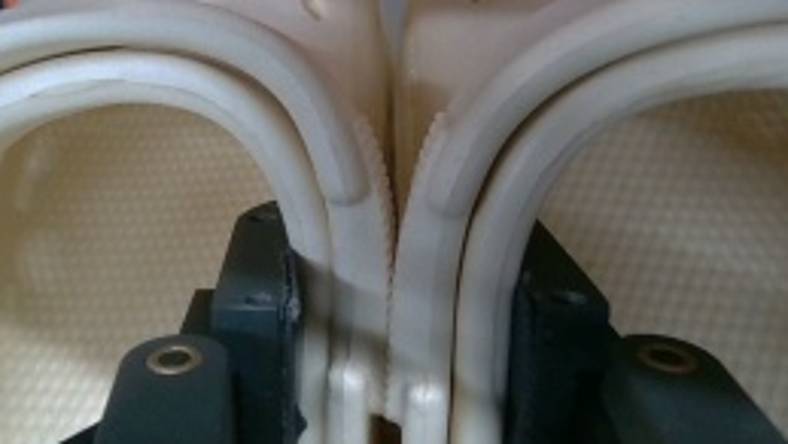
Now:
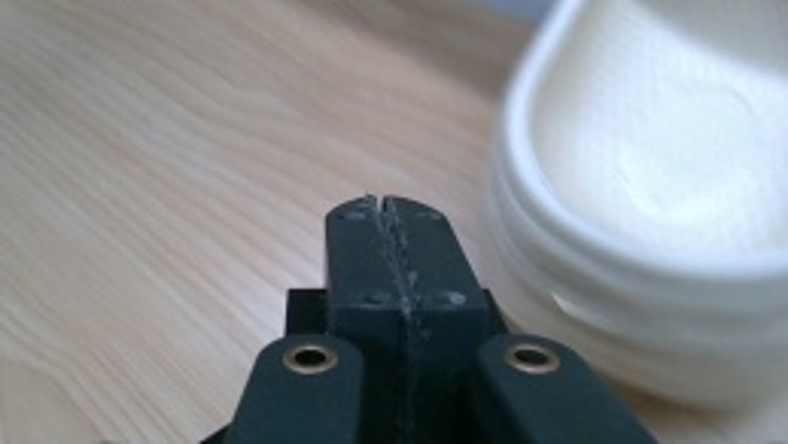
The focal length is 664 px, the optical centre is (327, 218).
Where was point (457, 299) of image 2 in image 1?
on the gripper
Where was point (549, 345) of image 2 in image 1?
on the gripper
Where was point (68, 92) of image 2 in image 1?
out of view
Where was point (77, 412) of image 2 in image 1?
out of view
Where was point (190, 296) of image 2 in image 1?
out of view
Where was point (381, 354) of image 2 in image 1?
on the gripper
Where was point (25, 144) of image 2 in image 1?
out of view
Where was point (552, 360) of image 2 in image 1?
on the gripper
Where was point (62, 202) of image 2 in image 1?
out of view
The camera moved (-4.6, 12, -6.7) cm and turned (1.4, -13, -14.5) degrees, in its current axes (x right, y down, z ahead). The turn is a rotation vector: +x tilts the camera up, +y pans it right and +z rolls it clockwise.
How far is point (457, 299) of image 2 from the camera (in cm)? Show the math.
In image 1: it moves with the camera, so can't triangulate
Estimated depth ≈ 7.9 cm
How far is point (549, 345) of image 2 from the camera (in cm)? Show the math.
In image 1: it moves with the camera, so can't triangulate
Estimated depth ≈ 7.6 cm
